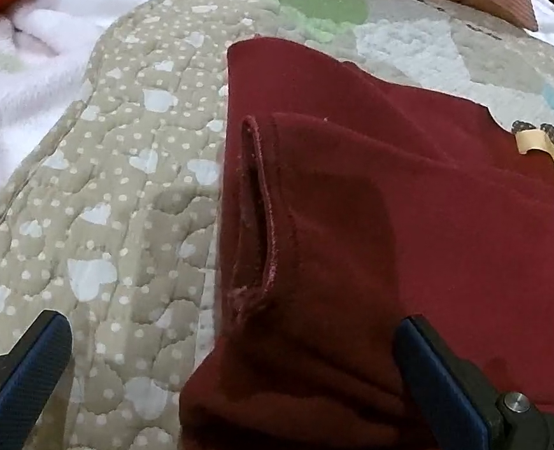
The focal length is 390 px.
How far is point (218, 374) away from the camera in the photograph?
99 millimetres

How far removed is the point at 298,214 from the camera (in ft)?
0.358

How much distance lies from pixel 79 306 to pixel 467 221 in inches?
5.53

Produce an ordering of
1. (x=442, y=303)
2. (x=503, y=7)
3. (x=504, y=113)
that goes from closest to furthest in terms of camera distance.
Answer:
(x=442, y=303)
(x=504, y=113)
(x=503, y=7)

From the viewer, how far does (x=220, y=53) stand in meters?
0.208

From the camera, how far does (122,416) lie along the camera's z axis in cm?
10.4

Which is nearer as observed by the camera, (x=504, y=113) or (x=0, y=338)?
(x=0, y=338)

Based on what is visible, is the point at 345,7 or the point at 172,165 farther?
the point at 345,7

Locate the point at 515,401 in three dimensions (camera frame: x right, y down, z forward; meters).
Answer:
(0.054, 0.039, 0.069)

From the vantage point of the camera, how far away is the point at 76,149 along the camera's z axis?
0.491ft

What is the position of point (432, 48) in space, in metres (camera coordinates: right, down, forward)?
(0.130, -0.140, 0.278)

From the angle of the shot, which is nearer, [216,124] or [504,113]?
[216,124]

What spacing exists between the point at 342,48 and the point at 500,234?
0.169 metres

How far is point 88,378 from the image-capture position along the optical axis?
0.107 metres

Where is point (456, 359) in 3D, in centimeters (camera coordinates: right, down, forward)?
(4.6, 3.4, 8.7)

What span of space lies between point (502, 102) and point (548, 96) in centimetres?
9.3

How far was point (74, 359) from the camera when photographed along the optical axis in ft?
0.356

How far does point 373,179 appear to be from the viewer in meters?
0.126

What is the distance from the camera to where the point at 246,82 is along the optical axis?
144 mm

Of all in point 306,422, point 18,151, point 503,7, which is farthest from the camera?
point 503,7

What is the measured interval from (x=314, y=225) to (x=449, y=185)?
0.210 feet

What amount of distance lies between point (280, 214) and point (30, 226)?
9.4cm

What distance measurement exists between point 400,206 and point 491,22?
396 mm
